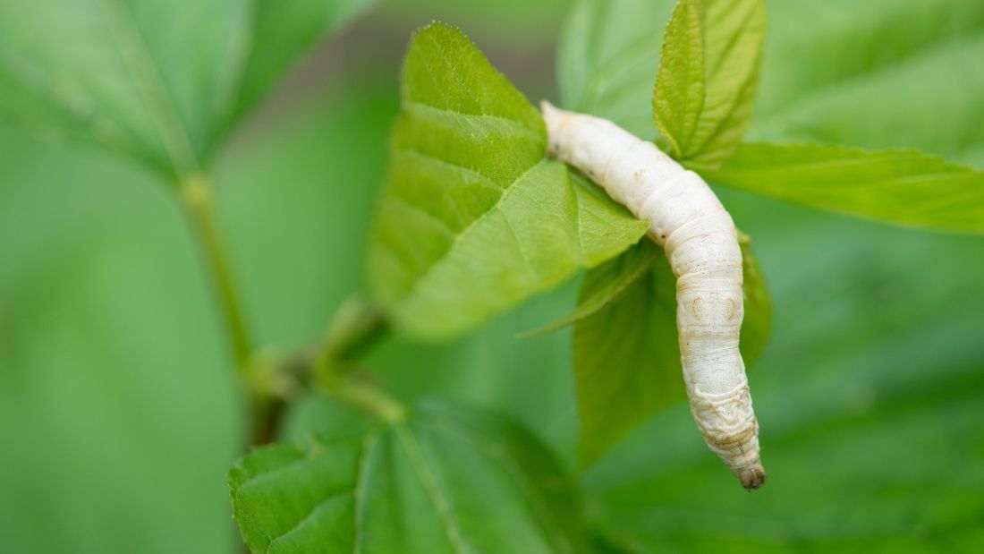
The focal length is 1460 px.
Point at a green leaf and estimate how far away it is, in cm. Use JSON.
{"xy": [478, 198], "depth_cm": 20.3}
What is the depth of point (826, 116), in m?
0.26
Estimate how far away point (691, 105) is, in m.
0.21
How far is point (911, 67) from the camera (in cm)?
27.6
